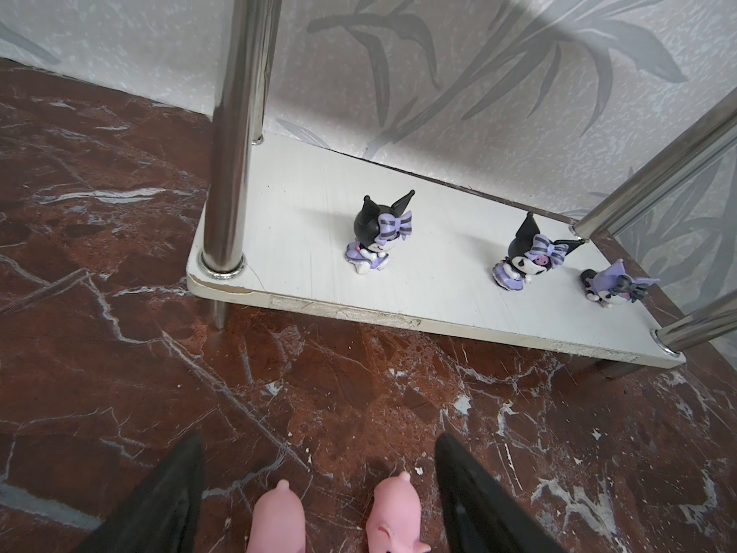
If a tool sweeps the pale purple horned plastic figurine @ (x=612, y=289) rightward in the camera image, does the pale purple horned plastic figurine get closer to the pink pig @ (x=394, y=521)?
no

Seen from the wrist camera, if the pale purple horned plastic figurine were carried over to a box held by the gripper, which way would the pale purple horned plastic figurine move, left or right?
left

If both were the same real size, which would look smaller in the photo: the pale purple horned plastic figurine or the pink pig?
the pale purple horned plastic figurine

In a re-render with exponential distance fog, which would show weaker contrast, the pale purple horned plastic figurine or the pink pig?
the pale purple horned plastic figurine

To check whether a tray fits between them, you run a ruler from the pink pig toward the lilac bow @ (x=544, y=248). Which way in the picture does it point, left or right?
right

Suppose you tipped the photo onto its side so its top edge faced right. Which of the pink pig or the pale purple horned plastic figurine would sit nearer the right edge?
the pale purple horned plastic figurine

